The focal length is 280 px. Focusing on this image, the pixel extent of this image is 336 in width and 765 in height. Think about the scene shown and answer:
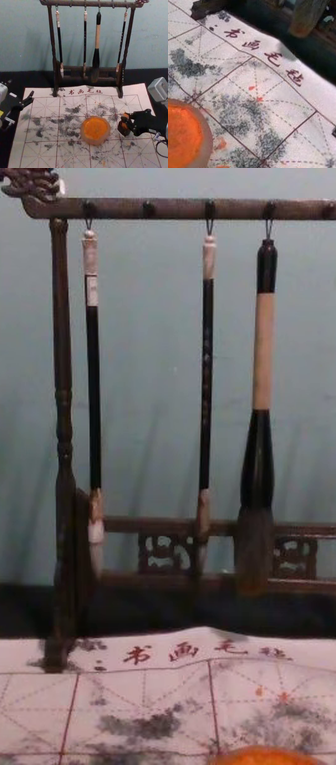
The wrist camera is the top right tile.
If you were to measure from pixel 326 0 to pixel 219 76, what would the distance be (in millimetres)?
138

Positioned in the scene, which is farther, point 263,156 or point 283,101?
point 283,101

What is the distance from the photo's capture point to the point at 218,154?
0.267 m

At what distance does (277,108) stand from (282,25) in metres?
0.160

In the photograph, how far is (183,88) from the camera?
31.1 centimetres

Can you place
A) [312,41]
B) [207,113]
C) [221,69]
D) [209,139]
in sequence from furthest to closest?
[312,41], [221,69], [207,113], [209,139]

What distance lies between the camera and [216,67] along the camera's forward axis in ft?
1.121

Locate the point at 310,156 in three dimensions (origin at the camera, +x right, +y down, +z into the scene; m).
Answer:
(0.055, 0.069, 0.279)

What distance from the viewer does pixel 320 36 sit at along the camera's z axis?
1.066 ft

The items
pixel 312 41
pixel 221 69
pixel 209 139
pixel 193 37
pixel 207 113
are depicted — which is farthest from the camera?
pixel 312 41

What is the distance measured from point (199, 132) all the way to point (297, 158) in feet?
0.317

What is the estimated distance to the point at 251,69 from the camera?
1.123 feet

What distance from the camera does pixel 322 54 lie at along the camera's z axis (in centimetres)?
39.1

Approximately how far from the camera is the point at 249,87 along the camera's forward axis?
0.323m

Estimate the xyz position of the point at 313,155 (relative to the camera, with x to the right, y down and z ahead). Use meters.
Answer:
(0.058, 0.069, 0.281)

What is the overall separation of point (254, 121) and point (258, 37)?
140 millimetres

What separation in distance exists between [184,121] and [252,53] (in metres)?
0.141

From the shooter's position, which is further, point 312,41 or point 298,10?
point 312,41

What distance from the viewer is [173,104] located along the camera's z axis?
27.4 centimetres

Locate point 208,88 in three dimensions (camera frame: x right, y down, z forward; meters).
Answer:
(-0.050, 0.006, 0.316)

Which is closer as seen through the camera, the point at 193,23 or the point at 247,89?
the point at 247,89

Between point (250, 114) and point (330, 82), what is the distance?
0.115 m

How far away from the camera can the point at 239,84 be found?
32.5cm
